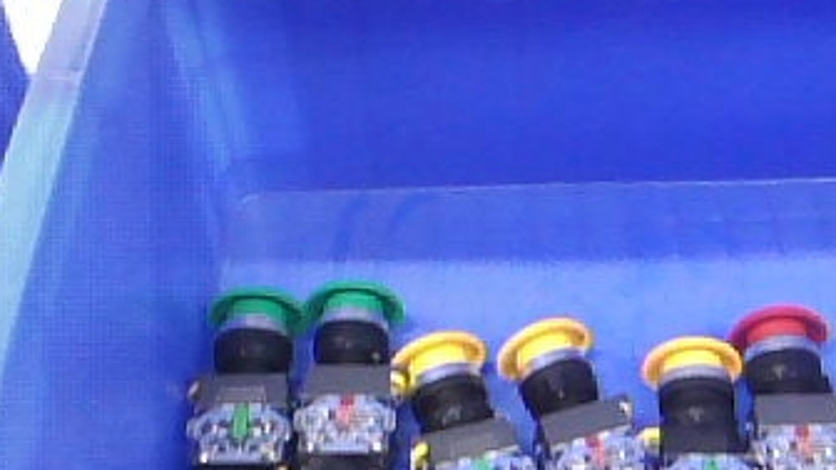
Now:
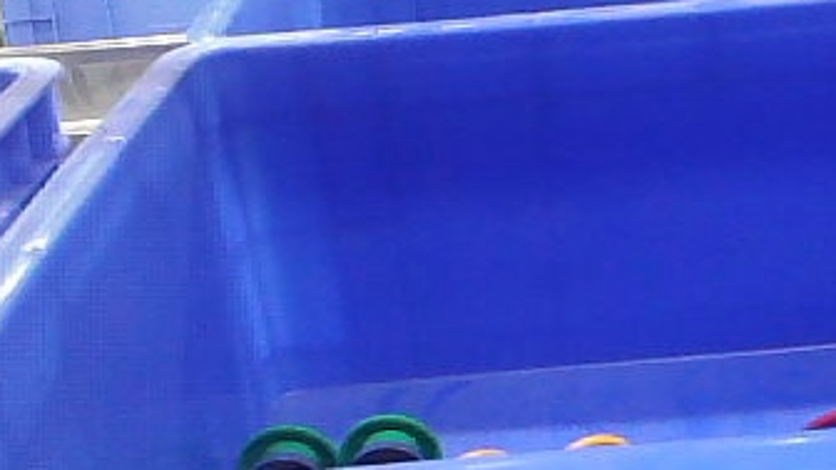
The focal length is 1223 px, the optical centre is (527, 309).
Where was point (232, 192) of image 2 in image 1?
[189, 24]
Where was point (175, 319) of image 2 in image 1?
[143, 218]
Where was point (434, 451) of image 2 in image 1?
[398, 316]
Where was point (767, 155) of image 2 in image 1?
[753, 12]
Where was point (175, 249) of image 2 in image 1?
[138, 142]
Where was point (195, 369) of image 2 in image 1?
[163, 250]
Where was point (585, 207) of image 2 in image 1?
[560, 49]
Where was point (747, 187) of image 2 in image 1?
[728, 40]
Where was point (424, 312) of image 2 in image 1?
[387, 132]
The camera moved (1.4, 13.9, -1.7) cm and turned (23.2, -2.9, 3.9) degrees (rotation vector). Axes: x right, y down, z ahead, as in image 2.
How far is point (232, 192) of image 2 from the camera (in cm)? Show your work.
Match in image 1: (189, 24)
Lens distortion: small
Without the rotation = (189, 24) rotated by (-23.2, 2.9, -3.9) degrees = (256, 548)
Shift in y = 548 − 192 = 356 px
Pixels from centre = 548 − 309 = 239 px
Depth = (focal length × move down − pixels from centre × move ahead) / shift = (1223 × 13.9 − 239 × (-1.7)) / 356 = (16999.7 − (-406.3)) / 356 = 17406 / 356 = 48.9 cm
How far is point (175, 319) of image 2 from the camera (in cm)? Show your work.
Match in image 1: (143, 218)
Lens distortion: small
Without the rotation = (143, 218) rotated by (-23.2, 2.9, -3.9) degrees = (203, 752)
Shift in y = 752 − 319 = 433 px
Pixels from centre = 752 − 309 = 443 px
Depth = (focal length × move down − pixels from centre × move ahead) / shift = (1223 × 13.9 − 443 × (-1.7)) / 433 = (16999.7 − (-753.1)) / 433 = 17752.8 / 433 = 41.0 cm
